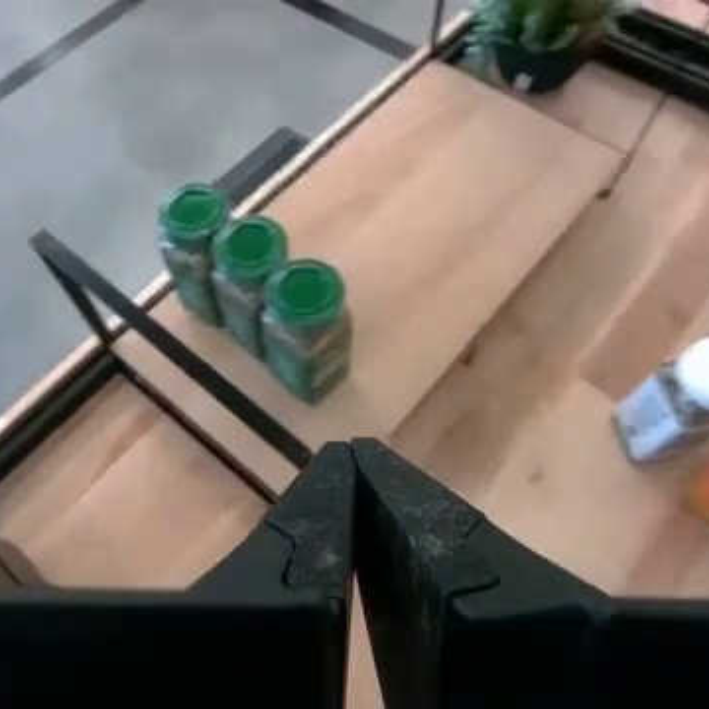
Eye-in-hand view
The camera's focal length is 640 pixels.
Judging by the image, how wide do you think the green-lidded jar located at column 308, row 331 is?
Answer: 5.3 cm
Estimate depth: the green-topped jar located at column 193, row 209.
Answer: 38.4 cm
At what distance from the camera does the green-lidded jar located at column 308, row 331 appear?
Answer: 34.7 cm
So how far away from us is the white-capped jar located at column 706, row 386 in this picture?
Answer: 36.3 cm
